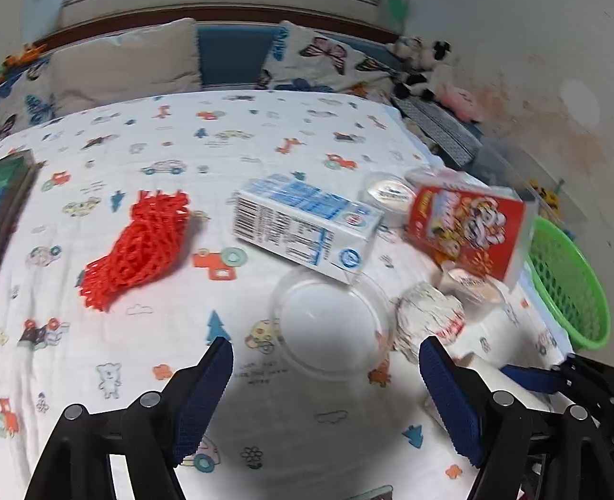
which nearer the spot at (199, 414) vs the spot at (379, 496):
the spot at (199, 414)
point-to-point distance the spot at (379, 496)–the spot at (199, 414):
5.7 inches
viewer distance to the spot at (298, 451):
6.0 inches
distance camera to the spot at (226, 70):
39.2 inches
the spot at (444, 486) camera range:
5.5 inches
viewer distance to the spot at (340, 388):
7.3 inches
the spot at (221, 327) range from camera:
7.8 inches
